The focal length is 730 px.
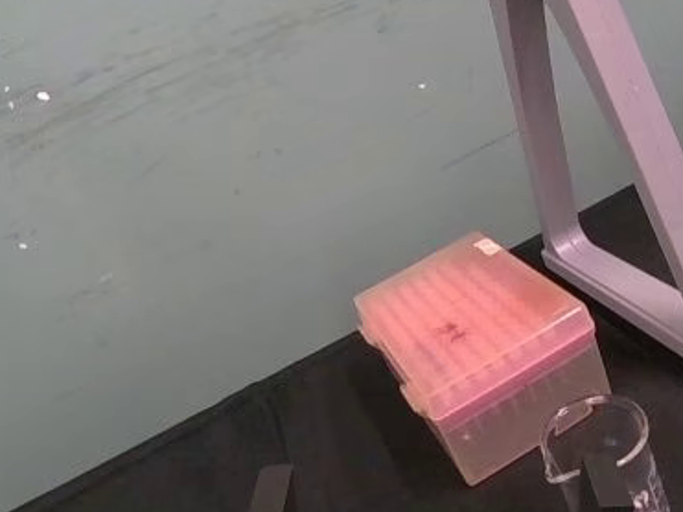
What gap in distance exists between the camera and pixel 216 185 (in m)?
0.674

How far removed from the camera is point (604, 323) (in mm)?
349

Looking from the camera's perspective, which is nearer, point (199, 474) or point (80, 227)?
point (199, 474)

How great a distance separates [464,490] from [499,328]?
6.8 centimetres

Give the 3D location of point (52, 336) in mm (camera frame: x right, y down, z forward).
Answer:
(-260, 71, 693)

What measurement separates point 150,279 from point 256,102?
19.1 cm

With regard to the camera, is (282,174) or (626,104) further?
(282,174)

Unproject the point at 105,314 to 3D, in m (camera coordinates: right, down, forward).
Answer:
(-0.214, 0.052, 0.695)

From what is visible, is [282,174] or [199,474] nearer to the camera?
[199,474]

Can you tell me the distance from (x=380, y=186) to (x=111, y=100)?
25.4 centimetres

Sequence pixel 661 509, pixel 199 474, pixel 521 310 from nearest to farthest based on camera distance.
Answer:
pixel 661 509, pixel 521 310, pixel 199 474

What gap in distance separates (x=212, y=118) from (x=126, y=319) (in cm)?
20.5

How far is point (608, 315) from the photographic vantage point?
35.1 cm

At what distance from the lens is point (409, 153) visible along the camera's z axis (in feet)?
2.314

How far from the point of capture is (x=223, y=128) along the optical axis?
65.4cm

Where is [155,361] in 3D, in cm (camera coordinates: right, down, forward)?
(-17.5, 10.0, 72.3)

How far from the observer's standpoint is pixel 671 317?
1.002ft

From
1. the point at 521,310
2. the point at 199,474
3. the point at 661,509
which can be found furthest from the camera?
the point at 199,474

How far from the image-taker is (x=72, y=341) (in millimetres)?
699

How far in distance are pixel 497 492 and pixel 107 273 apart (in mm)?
481

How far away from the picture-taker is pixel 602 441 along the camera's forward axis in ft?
0.778

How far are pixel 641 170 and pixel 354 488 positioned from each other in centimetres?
18.5

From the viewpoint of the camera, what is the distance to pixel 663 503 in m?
0.232
